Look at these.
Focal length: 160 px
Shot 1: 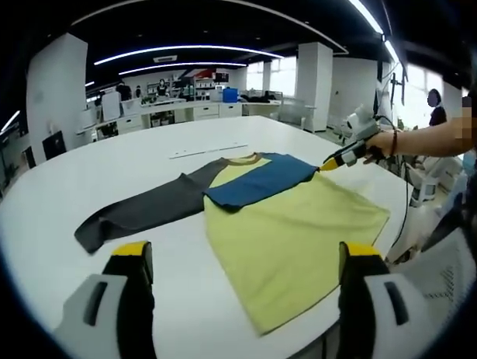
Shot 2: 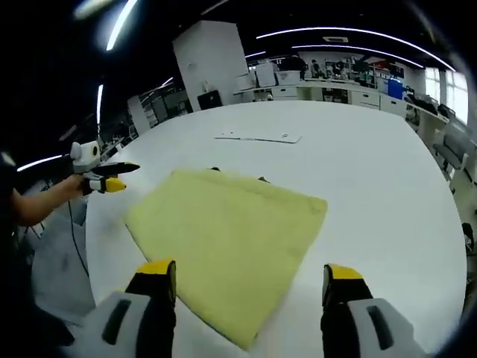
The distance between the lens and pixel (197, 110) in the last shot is two hundred eighty centimetres.
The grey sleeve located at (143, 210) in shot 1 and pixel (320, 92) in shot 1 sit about four hundred seventy-seven centimetres from each other.
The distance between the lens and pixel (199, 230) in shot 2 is twenty-two centimetres.
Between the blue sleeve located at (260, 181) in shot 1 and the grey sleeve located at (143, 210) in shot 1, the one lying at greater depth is the blue sleeve.
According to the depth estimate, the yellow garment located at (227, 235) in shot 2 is twenty centimetres from the camera.
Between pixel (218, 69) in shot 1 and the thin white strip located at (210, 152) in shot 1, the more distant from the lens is pixel (218, 69) in shot 1.
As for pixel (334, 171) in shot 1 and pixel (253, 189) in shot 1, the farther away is pixel (334, 171) in shot 1.
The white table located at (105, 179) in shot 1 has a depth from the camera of thirty-eight centimetres.
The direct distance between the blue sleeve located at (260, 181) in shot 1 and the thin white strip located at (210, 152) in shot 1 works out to twenty-five centimetres.
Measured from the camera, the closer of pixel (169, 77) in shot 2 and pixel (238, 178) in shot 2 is pixel (238, 178) in shot 2.
